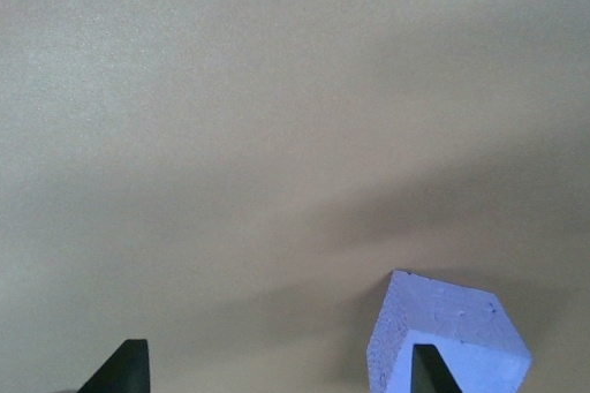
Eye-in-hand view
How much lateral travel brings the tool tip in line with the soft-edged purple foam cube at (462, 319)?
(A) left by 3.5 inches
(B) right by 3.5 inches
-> (B)
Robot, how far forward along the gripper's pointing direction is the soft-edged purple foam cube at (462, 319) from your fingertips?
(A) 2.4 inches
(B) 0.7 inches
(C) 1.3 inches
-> (A)
